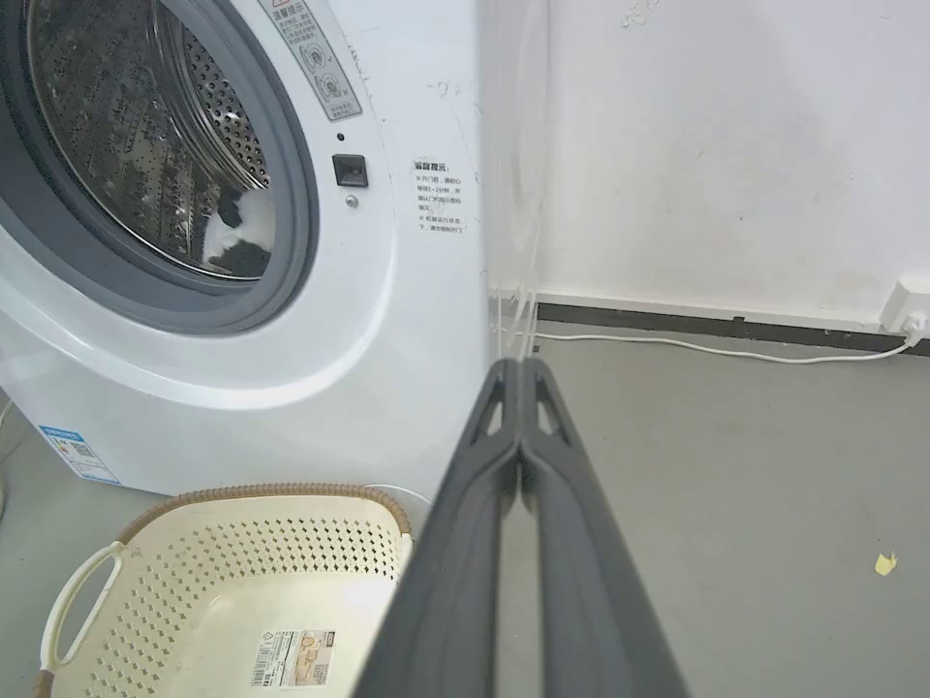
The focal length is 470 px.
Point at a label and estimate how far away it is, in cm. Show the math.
Pixel: (297, 650)
Opposite edges: (256, 659), (331, 659)
Apparent span = 331 - 256 = 75 px
Physical span ≈ 8.4 cm
Distance from the camera = focal length * physical span / apparent span = 470 * 8.4 / 75 = 52.6 cm
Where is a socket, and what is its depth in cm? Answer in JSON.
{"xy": [921, 297], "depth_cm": 81.1}
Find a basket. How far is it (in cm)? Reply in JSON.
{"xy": [241, 604], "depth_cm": 55.0}
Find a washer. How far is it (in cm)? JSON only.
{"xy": [206, 173], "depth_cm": 57.2}
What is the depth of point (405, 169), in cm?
30.3
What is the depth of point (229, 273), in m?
0.532
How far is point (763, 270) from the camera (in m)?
0.859
